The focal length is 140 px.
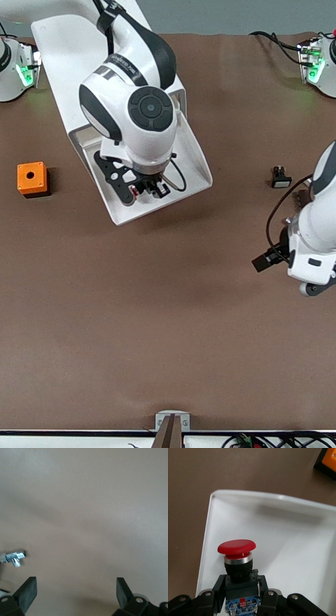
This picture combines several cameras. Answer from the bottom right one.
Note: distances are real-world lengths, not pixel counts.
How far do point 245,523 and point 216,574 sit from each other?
8.4 cm

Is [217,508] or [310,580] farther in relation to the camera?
[310,580]

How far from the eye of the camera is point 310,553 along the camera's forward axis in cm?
21.4

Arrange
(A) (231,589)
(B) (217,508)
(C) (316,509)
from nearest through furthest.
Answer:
(A) (231,589), (C) (316,509), (B) (217,508)

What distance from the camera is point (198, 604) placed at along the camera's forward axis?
10.3 cm

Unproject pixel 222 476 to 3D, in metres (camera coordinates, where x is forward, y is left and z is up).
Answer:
(0.320, 0.070, 0.132)

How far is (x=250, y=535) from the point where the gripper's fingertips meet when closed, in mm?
64

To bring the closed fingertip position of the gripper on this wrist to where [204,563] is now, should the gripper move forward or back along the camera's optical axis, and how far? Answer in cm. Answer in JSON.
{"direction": "forward", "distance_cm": 2.0}

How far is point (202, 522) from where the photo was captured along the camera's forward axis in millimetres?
324

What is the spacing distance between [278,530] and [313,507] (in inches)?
2.43

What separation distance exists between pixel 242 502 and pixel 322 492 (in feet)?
0.936

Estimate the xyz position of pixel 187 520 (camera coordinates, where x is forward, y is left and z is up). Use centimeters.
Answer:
(31.7, 15.3, 2.8)

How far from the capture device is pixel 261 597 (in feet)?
0.397

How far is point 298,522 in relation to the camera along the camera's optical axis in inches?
8.10

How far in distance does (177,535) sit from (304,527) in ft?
0.916

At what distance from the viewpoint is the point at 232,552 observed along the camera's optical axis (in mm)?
129

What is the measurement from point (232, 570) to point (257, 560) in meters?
0.073

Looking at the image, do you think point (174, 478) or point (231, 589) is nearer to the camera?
point (231, 589)

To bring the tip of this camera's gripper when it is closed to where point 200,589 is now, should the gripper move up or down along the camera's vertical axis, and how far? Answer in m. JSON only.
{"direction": "down", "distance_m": 0.019}

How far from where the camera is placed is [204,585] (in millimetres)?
188

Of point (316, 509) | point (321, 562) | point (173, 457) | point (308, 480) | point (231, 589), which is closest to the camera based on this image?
point (231, 589)

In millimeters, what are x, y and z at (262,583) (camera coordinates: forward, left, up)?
(136, -11, -52)

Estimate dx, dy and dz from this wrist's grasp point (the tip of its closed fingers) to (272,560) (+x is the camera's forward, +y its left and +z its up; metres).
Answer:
(0.041, -0.042, 0.017)

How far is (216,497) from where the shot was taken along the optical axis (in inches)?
6.96

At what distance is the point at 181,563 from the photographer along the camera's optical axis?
32.6cm

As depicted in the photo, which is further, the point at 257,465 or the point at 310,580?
the point at 257,465

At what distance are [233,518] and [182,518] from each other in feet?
0.618
